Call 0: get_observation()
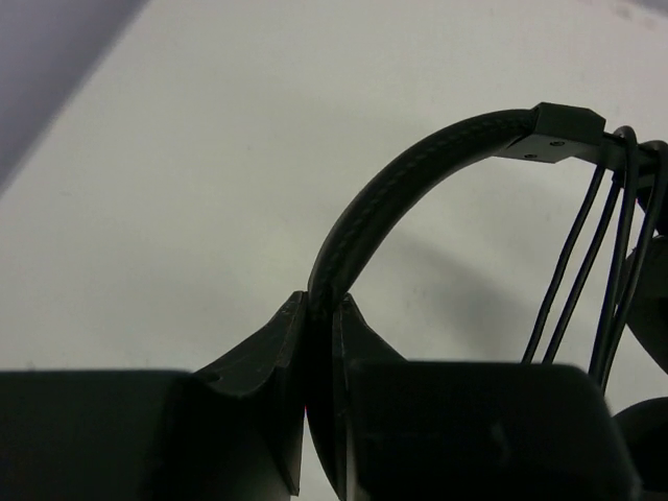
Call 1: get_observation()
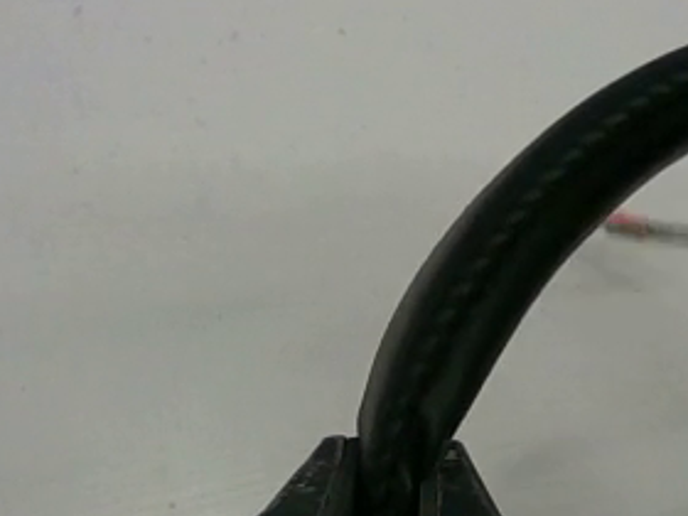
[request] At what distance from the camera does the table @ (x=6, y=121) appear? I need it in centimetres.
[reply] 45.1cm
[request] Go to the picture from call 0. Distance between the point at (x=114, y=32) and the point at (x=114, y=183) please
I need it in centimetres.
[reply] 17.5cm
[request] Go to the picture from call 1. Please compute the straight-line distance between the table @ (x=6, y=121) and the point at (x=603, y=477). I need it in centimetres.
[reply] 31.8cm
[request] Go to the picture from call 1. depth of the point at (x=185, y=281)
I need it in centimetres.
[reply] 43.5cm
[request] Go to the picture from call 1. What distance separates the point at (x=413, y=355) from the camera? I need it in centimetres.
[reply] 12.1cm
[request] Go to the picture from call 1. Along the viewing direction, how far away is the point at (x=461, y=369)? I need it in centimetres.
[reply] 12.1cm
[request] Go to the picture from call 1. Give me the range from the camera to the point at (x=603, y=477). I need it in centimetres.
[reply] 43.9cm
